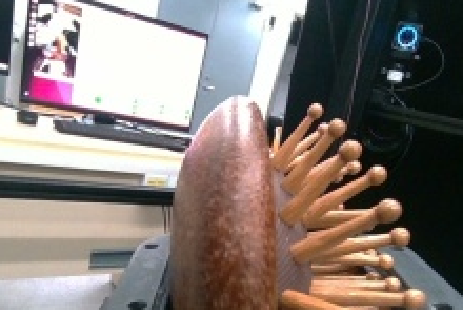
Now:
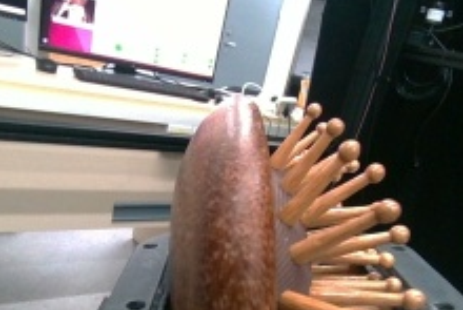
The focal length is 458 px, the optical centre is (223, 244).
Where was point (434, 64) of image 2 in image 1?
[396, 120]
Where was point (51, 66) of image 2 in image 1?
[32, 118]
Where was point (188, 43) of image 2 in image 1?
[165, 94]
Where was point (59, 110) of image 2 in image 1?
[39, 163]
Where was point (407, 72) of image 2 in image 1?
[371, 127]
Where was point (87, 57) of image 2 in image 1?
[67, 109]
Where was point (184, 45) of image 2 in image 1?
[161, 96]
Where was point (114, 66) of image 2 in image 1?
[94, 117]
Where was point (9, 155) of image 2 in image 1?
out of view
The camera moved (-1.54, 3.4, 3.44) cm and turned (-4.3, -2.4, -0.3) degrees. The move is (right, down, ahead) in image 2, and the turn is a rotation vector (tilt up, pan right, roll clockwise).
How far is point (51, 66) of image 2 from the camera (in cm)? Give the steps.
Same point in image 1: (32, 118)
Lens distortion: small
With the camera's turn undone = (32, 118) rotated by (4.3, 2.4, 0.3) degrees = (51, 82)
Disparity in y = 82 - 66 = 16 px
Pixels from centre = 82 - 244 = -162 px
Depth = (focal length * move down - pixels from centre * move ahead) / disparity = (458 * 3.4 - (-162) * 3.44) / 16 = (1557.2 - (-557.28)) / 16 = 2114.48 / 16 = 132.2 cm
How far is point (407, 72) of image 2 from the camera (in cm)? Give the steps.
Same point in image 1: (371, 127)
Lens distortion: small
With the camera's turn undone = (371, 127) rotated by (4.3, 2.4, 0.3) degrees = (397, 88)
Disparity in y = 88 - 72 = 16 px
Pixels from centre = 88 - 244 = -156 px
Depth = (focal length * move down - pixels from centre * move ahead) / disparity = (458 * 3.4 - (-156) * 3.44) / 16 = (1557.2 - (-536.64)) / 16 = 2093.84 / 16 = 130.9 cm
